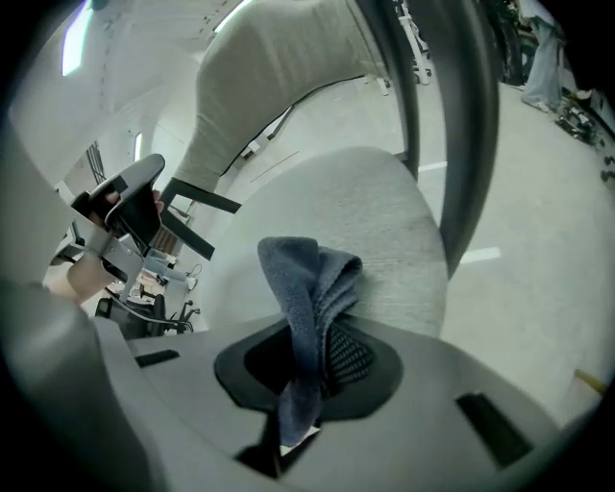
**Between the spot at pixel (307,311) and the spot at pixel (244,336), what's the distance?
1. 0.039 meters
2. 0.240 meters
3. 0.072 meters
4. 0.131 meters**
1

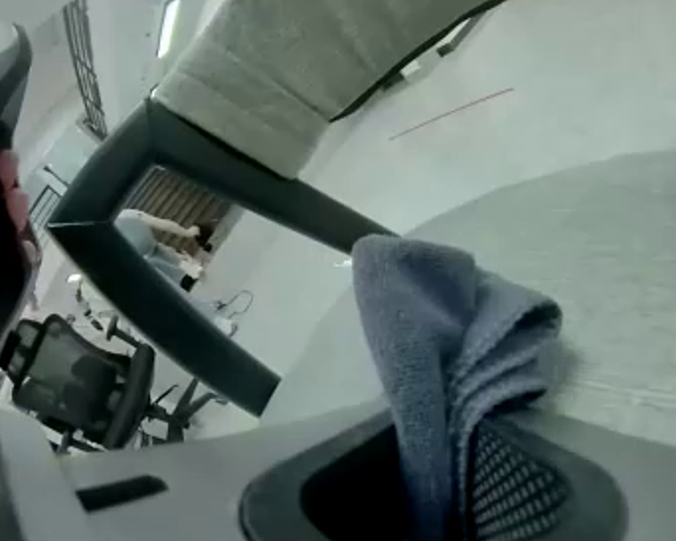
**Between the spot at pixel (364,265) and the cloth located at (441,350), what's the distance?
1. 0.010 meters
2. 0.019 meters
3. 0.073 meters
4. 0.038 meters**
4

